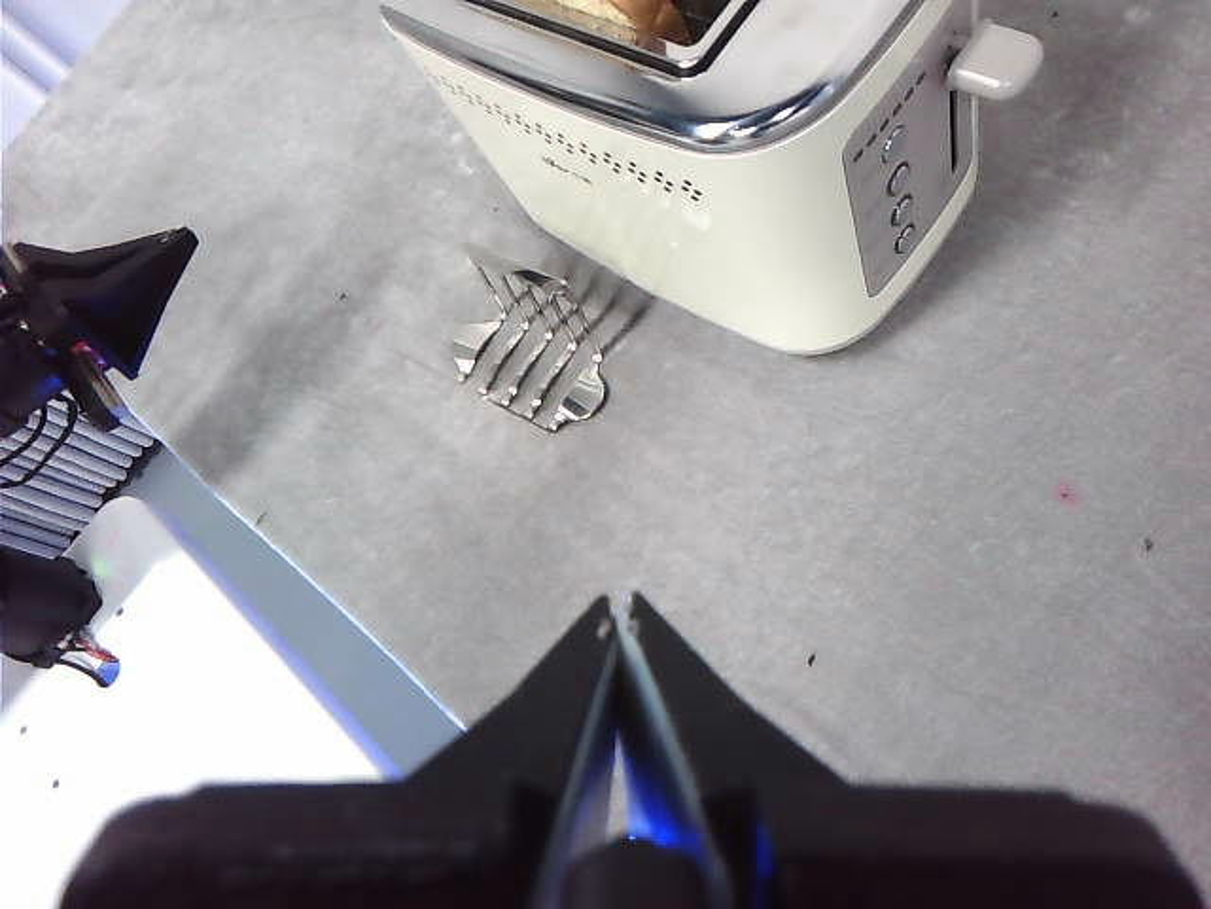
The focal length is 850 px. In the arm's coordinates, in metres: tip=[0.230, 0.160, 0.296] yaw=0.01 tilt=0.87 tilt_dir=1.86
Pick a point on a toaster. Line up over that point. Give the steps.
Toaster: pixel (767, 165)
Going straight down, the gripper lands at: (817, 801)
Gap right in the picture ≈ 0.016 m (as if seen from straight overhead; perspective puts the point's pixel left of the landing spot)
Gap up in the picture ≈ 0.192 m
Picture right, in the arm's axes = (cos(yaw), sin(yaw)) = (cos(0.01), sin(0.01)) = (1.000, 0.010)
Picture up, in the arm's axes = (-sin(yaw), cos(yaw)) = (-0.010, 1.000)
Move = gap right × picture right + gap up × picture up = 0.016 × (1.000, 0.010) + 0.192 × (-0.010, 1.000) = (0.014, 0.192) m
New position = tip + move = (0.230, 0.160) + (0.014, 0.192) = (0.244, 0.352) m
Distance to move = √(0.014² + 0.192²) = 0.193 m
Lined up before the move (within 0.02 m)? 0.193 ≥ 0.02, so no
